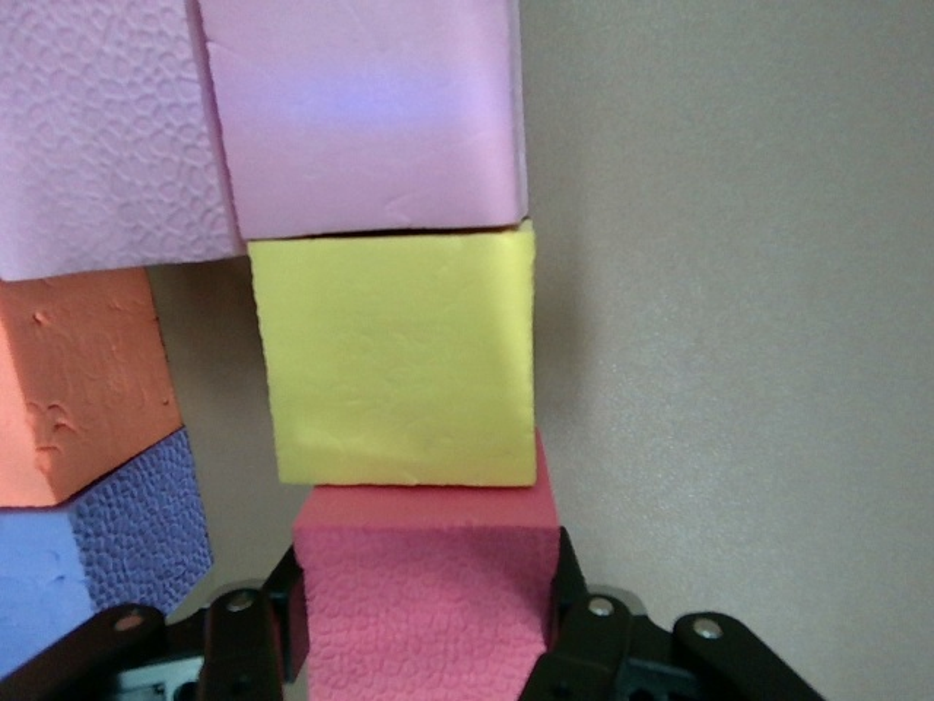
**If a robot sorting these two by position mixed up its rule and ordered them left-to-right instead of right-to-left, which comes first, the blue-purple block located at (127, 541) or the pale pink block located at (371, 113)?**
The blue-purple block

**If image x increased to the left instead, would the x of the pale pink block located at (371, 113) minus the x of the orange block located at (85, 383) be negative or positive?**
Negative

**Imagine a barrier running down the left edge of the frame. Which would be nearer to it sideways, the blue-purple block located at (127, 541) or the yellow block located at (397, 336)?**
The blue-purple block

**Does the orange block located at (85, 383) lie within pixel columns 0 to width / 2?**
Yes

**To touch the pale pink block located at (371, 113), would the camera have to travel farther than the orange block located at (85, 383) is from it?**
No

